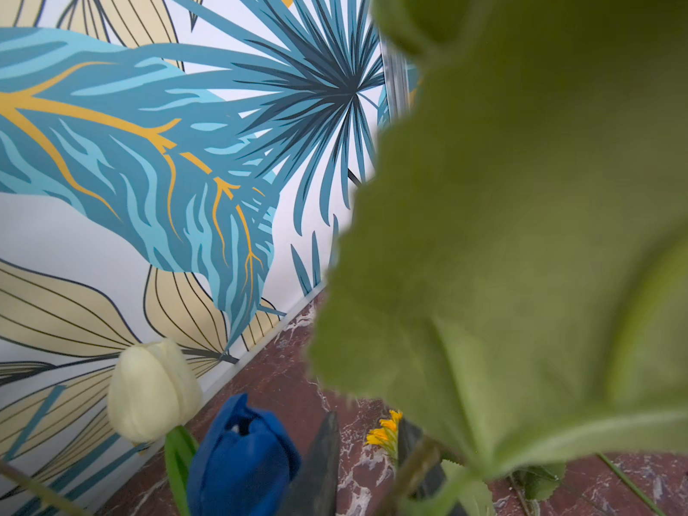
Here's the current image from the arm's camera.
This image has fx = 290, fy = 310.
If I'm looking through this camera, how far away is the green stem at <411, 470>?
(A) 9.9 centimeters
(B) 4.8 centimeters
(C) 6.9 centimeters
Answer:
(C) 6.9 centimeters
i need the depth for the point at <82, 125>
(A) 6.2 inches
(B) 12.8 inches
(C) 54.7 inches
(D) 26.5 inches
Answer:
(B) 12.8 inches
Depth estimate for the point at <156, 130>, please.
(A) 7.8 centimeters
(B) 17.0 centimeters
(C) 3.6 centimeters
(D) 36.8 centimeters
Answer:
(D) 36.8 centimeters
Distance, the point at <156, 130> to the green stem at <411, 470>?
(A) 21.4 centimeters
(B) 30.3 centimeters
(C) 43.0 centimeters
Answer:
(C) 43.0 centimeters
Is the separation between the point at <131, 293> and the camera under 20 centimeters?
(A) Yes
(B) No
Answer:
(B) No
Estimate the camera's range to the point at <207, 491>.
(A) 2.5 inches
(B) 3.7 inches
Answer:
(B) 3.7 inches
